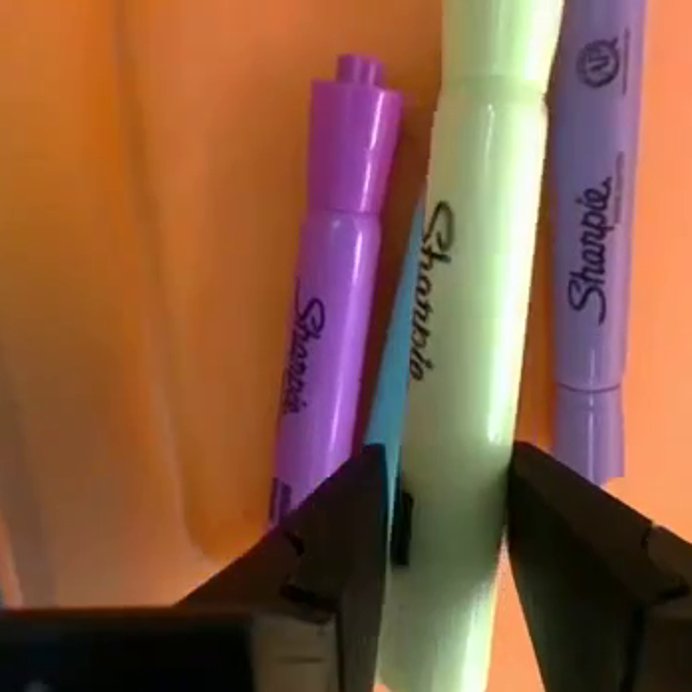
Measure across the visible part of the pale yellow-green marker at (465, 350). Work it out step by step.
True size ≈ 1.7 cm
Endpoints: (409, 345), (522, 357)
Size in pixels = sqrt((522 - 409)^2 + (357 - 345)^2) = 114 px
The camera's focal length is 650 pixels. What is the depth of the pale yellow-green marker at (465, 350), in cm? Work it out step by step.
Distance = focal length * true size / size in pixels = 650 * 1.7 / 114 = 9.7 cm
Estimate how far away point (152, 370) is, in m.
0.148
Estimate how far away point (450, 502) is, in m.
0.097
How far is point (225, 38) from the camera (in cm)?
12.9
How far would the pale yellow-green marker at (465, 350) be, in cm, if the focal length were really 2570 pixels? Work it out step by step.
Distance = focal length * true size / size in pixels = 2570 * 1.7 / 114 = 38.3 cm
